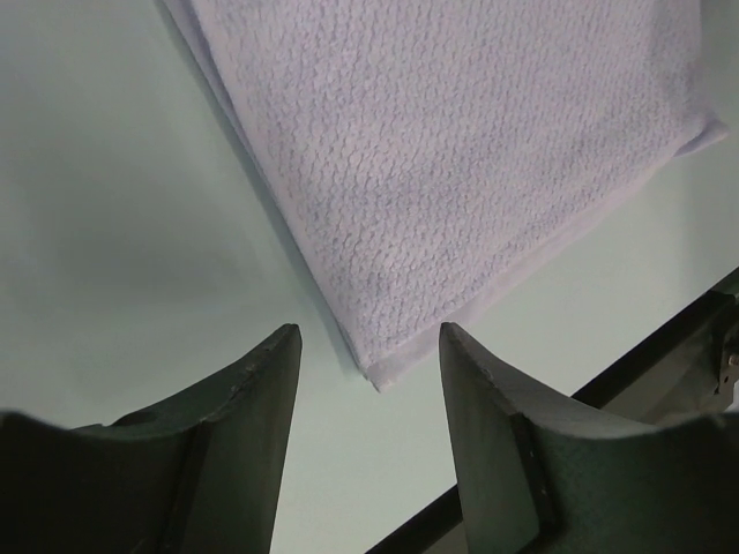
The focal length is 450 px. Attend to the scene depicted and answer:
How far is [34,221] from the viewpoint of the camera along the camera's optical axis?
11.8 centimetres

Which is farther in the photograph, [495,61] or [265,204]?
[495,61]

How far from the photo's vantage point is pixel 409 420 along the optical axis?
206 mm

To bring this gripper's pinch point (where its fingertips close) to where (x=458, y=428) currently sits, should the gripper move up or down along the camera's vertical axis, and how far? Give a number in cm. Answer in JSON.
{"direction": "down", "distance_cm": 2.3}

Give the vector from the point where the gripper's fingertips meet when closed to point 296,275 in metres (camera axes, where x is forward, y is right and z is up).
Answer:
(0.009, -0.023, 0.018)

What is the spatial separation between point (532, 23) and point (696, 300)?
0.271 meters

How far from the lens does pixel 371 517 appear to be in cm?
21.1

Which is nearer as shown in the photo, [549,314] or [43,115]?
[43,115]

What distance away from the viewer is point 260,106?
138 millimetres

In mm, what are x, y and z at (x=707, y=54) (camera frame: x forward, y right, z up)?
(251, 192, 124)

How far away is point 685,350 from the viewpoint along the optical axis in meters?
0.334

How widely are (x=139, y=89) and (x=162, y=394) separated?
92 millimetres

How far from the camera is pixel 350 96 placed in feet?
0.493

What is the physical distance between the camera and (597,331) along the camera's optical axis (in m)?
0.270

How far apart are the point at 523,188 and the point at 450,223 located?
4.4cm

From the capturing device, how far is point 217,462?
0.236 ft

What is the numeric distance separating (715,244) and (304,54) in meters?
0.329

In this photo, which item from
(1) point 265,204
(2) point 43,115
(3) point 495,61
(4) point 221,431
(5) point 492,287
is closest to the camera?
(4) point 221,431

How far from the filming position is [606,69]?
0.691 feet

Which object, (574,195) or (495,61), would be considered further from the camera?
(574,195)

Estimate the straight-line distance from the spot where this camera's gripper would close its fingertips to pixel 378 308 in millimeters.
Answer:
31

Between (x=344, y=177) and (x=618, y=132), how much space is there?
15.7 centimetres

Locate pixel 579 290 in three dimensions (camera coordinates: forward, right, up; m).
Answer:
(0.248, 0.118, -0.008)

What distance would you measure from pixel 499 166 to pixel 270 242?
0.344ft

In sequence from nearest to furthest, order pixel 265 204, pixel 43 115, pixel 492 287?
1. pixel 43 115
2. pixel 265 204
3. pixel 492 287

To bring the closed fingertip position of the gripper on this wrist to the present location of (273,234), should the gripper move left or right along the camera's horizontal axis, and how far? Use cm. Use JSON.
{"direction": "left", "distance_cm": 3.0}

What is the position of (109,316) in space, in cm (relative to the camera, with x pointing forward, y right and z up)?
(13.2, -7.6, -1.2)
